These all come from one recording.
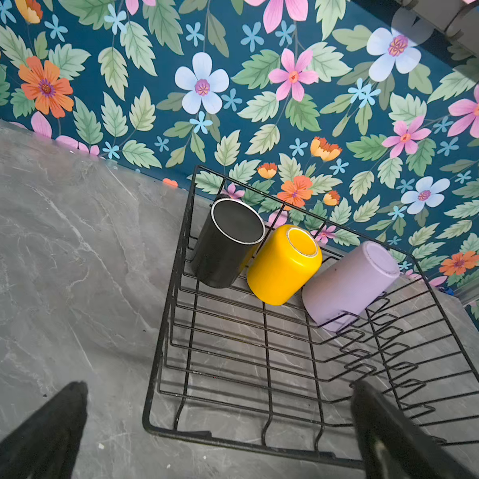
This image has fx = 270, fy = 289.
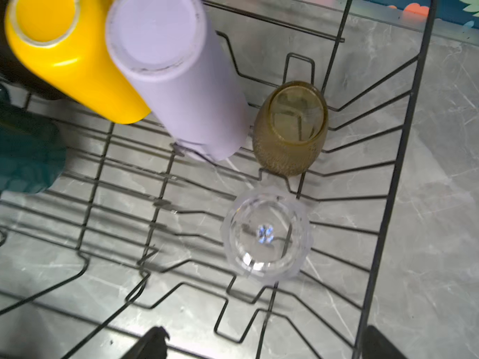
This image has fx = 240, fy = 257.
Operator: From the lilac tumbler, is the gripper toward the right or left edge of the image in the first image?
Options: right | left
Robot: left
